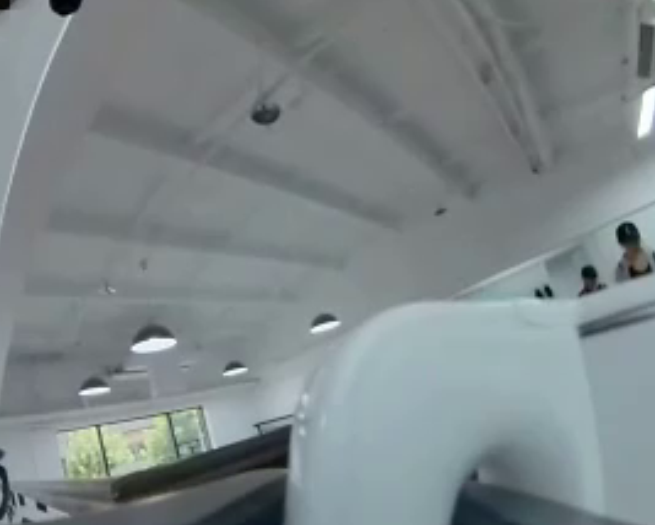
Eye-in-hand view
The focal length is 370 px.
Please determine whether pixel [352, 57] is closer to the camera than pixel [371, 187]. Yes.
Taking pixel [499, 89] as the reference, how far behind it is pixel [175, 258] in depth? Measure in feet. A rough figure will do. 6 feet.
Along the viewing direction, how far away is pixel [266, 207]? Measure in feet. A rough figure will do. 17 feet.
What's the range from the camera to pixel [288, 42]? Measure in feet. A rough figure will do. 10 feet.
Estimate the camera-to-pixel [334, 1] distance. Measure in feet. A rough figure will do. 9 feet.
